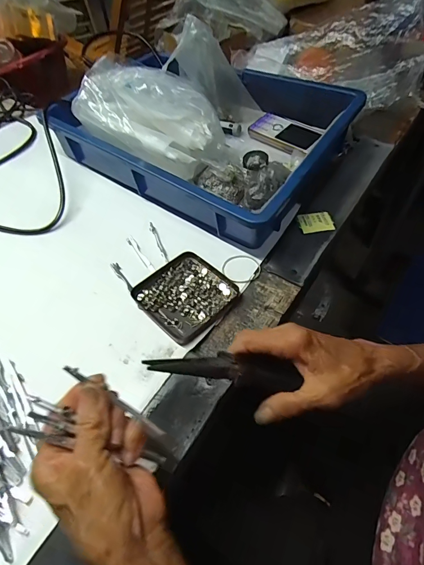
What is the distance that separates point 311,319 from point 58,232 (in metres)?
0.860

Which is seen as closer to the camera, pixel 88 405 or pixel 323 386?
pixel 88 405

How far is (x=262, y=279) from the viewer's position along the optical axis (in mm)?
422

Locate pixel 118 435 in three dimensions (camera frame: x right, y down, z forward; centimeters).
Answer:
(-6.3, 10.3, 23.2)

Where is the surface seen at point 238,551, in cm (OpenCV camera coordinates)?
(3.1, 30.8, 39.4)

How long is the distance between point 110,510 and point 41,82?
1.110 m

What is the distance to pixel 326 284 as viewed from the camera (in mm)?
1174

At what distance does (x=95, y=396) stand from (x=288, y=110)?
21.65 inches

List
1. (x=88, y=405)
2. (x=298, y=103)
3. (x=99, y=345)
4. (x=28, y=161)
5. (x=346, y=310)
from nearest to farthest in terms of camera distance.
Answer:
(x=88, y=405) → (x=99, y=345) → (x=298, y=103) → (x=28, y=161) → (x=346, y=310)

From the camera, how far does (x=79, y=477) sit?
193mm

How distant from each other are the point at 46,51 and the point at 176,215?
0.826 meters

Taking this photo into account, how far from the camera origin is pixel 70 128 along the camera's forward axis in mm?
527

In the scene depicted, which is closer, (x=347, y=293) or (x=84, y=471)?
(x=84, y=471)

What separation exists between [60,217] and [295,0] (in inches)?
28.92

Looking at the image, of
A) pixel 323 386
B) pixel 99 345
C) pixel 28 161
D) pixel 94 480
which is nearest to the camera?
pixel 94 480

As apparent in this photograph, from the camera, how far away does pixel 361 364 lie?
0.869 feet

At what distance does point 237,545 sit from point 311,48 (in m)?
0.777

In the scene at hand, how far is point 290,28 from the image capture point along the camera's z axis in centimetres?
80.6

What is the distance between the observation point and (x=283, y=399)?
0.262 meters

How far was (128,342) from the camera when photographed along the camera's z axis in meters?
0.380

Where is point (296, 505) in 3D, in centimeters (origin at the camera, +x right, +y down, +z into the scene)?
(10.5, 28.0, 43.2)

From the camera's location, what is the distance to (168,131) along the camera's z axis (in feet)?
1.646

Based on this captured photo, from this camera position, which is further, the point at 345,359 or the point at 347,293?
the point at 347,293
